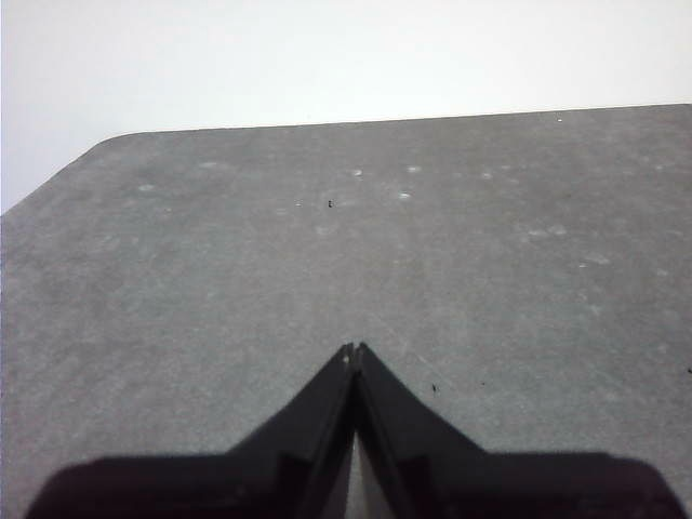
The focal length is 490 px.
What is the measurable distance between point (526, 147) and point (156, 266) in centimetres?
44.1

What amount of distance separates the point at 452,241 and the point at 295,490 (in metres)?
0.366

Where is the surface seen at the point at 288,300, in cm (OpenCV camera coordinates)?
(-4.8, 2.9, 35.7)

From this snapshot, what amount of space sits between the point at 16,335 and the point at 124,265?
9.6cm

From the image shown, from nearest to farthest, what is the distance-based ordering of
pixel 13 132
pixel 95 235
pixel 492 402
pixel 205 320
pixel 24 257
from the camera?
pixel 492 402, pixel 205 320, pixel 24 257, pixel 95 235, pixel 13 132

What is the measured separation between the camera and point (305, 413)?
3.61 inches

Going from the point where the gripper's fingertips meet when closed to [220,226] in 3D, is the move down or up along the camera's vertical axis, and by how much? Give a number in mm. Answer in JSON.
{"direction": "up", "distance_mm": 59}

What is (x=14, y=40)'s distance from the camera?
0.652m

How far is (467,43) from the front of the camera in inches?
26.67

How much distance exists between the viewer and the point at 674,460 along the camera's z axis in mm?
233

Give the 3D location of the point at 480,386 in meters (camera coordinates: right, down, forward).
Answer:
(0.071, 0.071, 0.278)

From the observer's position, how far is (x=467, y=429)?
254mm

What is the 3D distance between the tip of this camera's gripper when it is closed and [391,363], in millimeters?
169

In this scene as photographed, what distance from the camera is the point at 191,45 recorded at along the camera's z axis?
667 mm

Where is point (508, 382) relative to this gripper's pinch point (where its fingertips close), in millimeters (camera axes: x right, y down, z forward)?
(88, 42, 147)

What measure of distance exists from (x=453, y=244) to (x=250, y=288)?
170mm

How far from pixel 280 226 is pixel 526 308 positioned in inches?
9.09

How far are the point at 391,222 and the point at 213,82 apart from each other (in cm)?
39.7

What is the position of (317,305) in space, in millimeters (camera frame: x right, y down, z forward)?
(-26, 32, 350)

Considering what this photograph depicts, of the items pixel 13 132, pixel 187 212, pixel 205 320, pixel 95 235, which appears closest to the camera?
pixel 205 320

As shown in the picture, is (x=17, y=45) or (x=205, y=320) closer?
(x=205, y=320)

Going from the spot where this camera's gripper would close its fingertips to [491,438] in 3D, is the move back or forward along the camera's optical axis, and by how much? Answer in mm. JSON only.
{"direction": "forward", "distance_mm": 116}

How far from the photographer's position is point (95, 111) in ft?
2.316

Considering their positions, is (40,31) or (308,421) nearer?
(308,421)

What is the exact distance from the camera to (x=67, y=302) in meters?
0.368

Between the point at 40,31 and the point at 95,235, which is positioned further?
the point at 40,31

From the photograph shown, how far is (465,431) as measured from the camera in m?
0.253
